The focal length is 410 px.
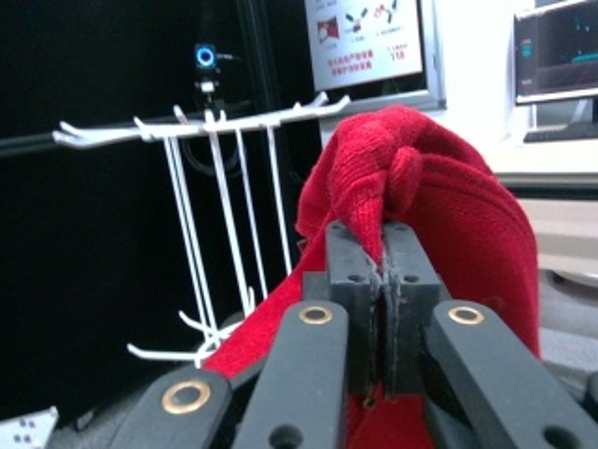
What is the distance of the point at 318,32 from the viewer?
5.172 feet

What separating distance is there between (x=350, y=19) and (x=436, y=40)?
0.33m

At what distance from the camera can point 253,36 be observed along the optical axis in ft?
4.94

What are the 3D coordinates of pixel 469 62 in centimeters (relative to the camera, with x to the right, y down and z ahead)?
(61.9, -58.5, 141.8)

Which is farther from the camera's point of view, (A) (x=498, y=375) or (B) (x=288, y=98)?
(B) (x=288, y=98)

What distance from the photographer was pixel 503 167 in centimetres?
132.2

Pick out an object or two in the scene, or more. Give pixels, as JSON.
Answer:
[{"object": "red hat", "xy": [458, 216]}, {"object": "white wire rack", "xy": [223, 188]}]

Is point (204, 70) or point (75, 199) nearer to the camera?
point (75, 199)

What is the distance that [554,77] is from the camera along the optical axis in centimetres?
146.4

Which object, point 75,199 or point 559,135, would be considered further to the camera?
point 559,135

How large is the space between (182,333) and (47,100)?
86.1 centimetres

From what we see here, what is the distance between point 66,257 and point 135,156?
1.194 feet

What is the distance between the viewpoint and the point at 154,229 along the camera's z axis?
1.41 meters

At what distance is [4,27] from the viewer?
107.2 centimetres

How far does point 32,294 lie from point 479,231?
4.384ft

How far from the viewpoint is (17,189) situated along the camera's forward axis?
3.709ft

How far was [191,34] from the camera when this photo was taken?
1.41 meters

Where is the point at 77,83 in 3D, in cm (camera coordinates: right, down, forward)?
(-62.3, -40.0, 119.3)
